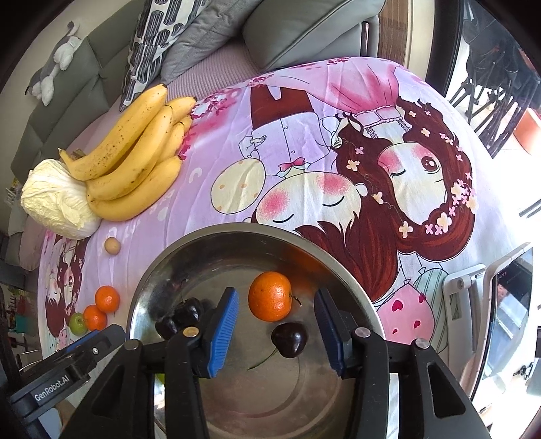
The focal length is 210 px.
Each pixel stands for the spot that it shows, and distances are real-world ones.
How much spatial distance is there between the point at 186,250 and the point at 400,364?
6.82 inches

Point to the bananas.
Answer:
[135,162]

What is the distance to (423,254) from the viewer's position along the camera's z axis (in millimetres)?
139

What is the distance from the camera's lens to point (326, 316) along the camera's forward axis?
0.282 feet

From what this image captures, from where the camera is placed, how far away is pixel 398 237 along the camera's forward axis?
0.15 m

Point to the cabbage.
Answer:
(56, 202)

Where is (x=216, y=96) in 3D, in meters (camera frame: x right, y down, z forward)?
(-0.099, -0.244, 0.286)

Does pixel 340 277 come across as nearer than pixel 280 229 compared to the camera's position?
Yes

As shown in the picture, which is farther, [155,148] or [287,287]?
[155,148]

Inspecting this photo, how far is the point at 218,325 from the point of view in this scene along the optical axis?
83 mm

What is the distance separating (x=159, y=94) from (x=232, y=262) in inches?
8.25

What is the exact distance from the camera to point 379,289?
143 mm

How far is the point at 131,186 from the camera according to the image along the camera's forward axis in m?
0.21

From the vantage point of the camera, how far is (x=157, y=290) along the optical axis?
0.18 meters

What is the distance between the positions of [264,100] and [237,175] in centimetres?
13.7

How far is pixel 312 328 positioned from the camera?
0.15 m

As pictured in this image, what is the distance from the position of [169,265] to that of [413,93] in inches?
14.49

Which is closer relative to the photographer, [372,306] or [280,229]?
[372,306]

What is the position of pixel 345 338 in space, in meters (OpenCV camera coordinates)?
(0.027, 0.039, 0.070)
